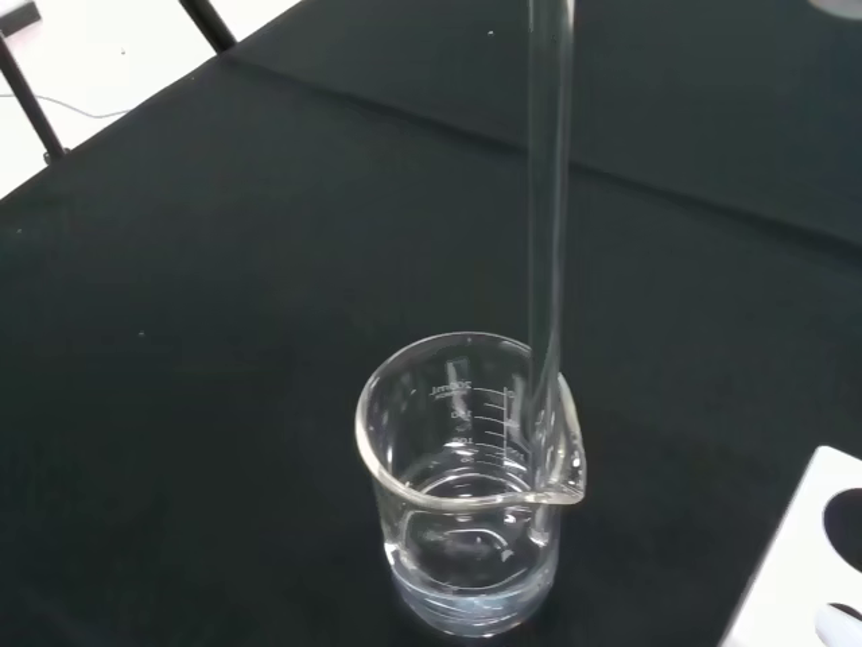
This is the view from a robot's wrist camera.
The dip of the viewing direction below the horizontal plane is 47°.
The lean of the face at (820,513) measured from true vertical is 89°.
